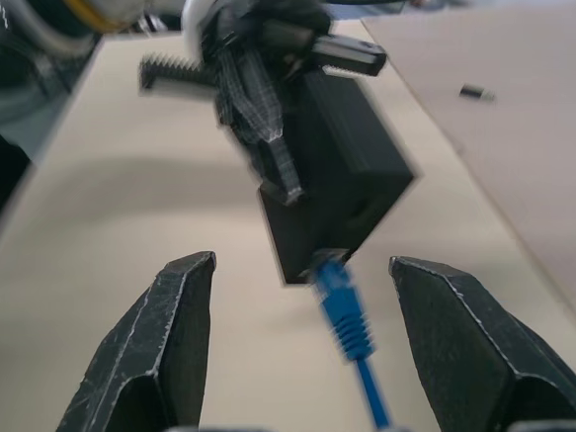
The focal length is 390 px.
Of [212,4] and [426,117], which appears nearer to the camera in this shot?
[212,4]

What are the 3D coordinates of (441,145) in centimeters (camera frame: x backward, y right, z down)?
(-36.4, 14.0, -6.4)

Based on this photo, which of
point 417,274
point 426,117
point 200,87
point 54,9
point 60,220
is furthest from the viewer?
point 426,117

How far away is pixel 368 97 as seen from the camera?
0.123 meters

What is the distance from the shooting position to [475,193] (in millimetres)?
317

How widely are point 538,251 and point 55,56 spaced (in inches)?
13.93

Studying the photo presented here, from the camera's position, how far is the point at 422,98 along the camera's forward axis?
0.426m

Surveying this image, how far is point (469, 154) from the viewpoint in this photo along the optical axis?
14.00 inches

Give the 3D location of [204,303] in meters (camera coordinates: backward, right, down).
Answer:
(-0.086, -0.019, 0.020)

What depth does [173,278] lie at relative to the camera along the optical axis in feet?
0.246

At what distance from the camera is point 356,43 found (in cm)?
16.8

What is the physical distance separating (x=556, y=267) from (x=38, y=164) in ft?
1.427

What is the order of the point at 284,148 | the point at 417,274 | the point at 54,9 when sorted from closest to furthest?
the point at 417,274
the point at 284,148
the point at 54,9

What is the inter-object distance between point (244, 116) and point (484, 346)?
0.096m

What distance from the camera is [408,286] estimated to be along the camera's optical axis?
99 millimetres

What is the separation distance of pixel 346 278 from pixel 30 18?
239 millimetres

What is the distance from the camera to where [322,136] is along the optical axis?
0.112 m

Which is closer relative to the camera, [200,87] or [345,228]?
[345,228]

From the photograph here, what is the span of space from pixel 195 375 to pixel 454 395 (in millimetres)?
49

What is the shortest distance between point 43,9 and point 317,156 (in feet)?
0.693

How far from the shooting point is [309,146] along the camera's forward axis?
0.117 metres

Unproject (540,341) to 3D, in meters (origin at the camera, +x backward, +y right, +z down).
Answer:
(-0.065, 0.042, 0.021)

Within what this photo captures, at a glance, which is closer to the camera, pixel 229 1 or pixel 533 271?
pixel 229 1
